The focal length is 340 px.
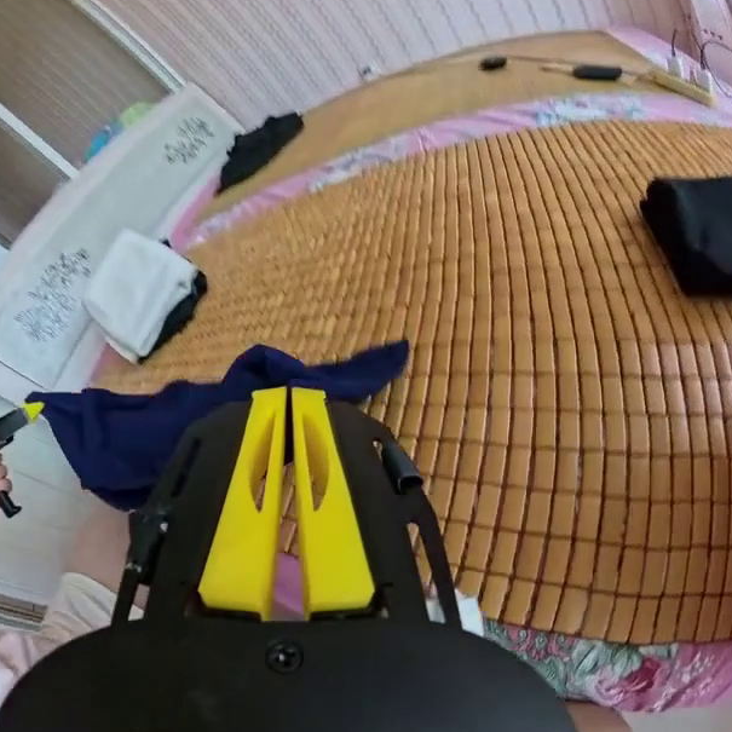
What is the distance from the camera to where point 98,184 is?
39.79 inches

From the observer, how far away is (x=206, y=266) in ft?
2.984

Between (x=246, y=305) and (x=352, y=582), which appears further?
(x=246, y=305)

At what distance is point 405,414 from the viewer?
1.264 ft

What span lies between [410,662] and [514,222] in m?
0.542

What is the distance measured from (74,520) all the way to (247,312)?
1.293 meters

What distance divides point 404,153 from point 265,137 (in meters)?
0.969

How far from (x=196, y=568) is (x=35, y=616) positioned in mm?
1909

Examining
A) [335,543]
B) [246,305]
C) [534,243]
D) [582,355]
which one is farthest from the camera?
[246,305]

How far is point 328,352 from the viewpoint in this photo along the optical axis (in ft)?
1.609

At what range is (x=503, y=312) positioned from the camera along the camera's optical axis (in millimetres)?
398

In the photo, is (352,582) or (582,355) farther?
(582,355)

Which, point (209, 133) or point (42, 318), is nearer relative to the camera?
point (42, 318)

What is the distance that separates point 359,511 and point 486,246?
0.479 metres

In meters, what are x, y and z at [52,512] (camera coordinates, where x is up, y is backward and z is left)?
(-0.608, -0.907, 1.272)

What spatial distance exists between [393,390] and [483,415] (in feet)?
0.369

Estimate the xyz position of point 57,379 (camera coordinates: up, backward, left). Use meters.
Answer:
(-0.030, -0.885, 1.106)

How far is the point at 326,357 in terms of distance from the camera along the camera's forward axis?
48.2cm

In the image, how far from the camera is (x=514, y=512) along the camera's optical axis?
28.1cm

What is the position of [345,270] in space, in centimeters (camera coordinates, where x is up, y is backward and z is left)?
(16.7, -58.4, 3.2)

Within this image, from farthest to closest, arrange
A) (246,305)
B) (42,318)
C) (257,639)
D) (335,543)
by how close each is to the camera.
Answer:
(42,318), (246,305), (335,543), (257,639)

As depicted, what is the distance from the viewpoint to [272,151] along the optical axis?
4.113ft

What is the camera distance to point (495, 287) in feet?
1.394
